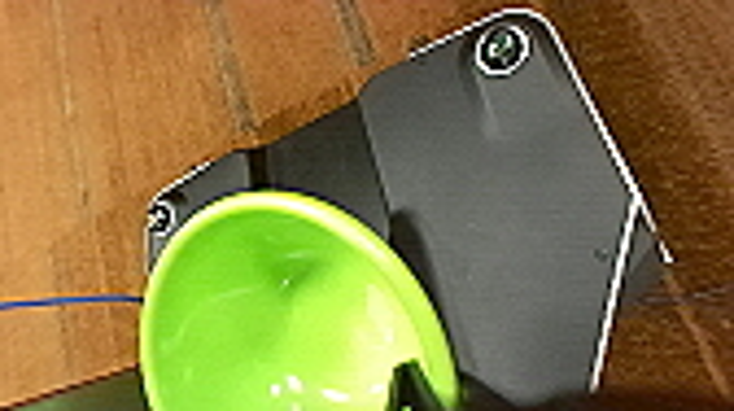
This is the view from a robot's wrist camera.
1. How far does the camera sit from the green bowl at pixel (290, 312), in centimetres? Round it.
16 cm
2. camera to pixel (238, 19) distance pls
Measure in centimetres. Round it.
98 cm
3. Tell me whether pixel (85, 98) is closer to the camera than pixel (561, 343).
no
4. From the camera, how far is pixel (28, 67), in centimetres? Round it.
135 cm
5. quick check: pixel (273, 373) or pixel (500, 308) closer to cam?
pixel (273, 373)
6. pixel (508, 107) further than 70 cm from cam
no
